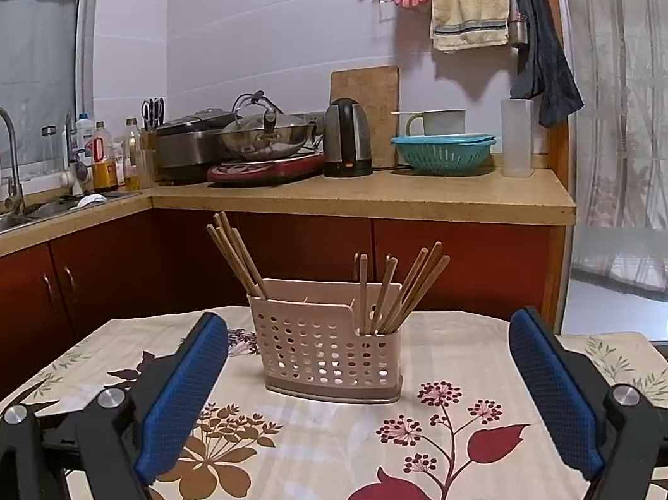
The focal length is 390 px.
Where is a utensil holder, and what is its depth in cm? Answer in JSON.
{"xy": [316, 352], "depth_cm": 44.8}
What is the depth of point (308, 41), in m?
1.38
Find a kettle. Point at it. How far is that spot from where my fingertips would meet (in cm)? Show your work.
Where the fingertips would meet: pixel (370, 319), depth ≈ 12.9 cm
Kettle: pixel (347, 132), depth ≈ 109.2 cm
Forward = object depth − fingertip depth = 109.2 − 12.9 = 96.3 cm
Right of the fingertips ≈ -5.5 cm
Down from the fingertips ≈ -26.3 cm
Distance = √(forward² + right² + down²) = √(96.3² + (-5.5)² + (-26.3)²) = 100.0 cm
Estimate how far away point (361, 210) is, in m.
0.80
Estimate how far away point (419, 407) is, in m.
0.44
